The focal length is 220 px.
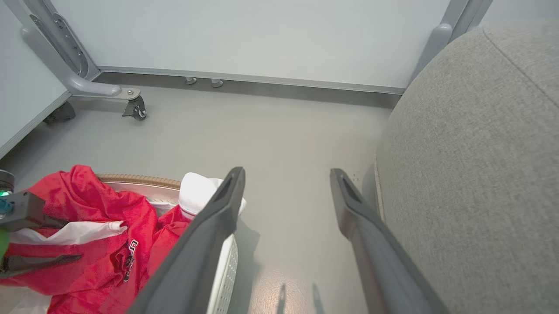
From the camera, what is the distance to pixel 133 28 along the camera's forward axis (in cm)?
56.2

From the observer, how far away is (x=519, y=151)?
132mm

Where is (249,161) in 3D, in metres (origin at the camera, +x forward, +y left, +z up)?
(0.528, 0.074, 0.026)

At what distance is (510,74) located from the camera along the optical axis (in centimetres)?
15.8

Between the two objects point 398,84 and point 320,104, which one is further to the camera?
point 320,104

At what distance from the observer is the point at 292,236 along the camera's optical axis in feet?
1.351

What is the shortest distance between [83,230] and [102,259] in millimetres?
47

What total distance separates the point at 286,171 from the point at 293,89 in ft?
1.118

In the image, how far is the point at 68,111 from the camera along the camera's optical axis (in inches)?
25.52

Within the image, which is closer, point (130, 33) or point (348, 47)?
point (348, 47)

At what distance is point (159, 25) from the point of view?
1.787 ft

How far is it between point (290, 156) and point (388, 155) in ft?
0.858

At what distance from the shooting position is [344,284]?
1.173 ft

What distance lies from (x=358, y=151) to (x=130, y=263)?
500 millimetres

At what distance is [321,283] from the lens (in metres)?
0.360

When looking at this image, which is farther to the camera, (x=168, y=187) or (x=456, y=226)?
(x=168, y=187)

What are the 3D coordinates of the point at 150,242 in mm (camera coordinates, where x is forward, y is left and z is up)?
(282, 170, -93)

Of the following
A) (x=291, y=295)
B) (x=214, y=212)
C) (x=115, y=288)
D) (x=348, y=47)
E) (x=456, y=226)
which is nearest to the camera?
(x=214, y=212)

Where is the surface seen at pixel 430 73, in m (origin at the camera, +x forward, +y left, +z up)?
(0.249, -0.178, 0.116)

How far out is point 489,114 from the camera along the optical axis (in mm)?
159

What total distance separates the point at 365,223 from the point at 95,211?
1.214ft

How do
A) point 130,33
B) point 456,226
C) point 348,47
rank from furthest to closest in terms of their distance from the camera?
point 130,33, point 348,47, point 456,226

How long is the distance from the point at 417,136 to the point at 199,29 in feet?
1.841
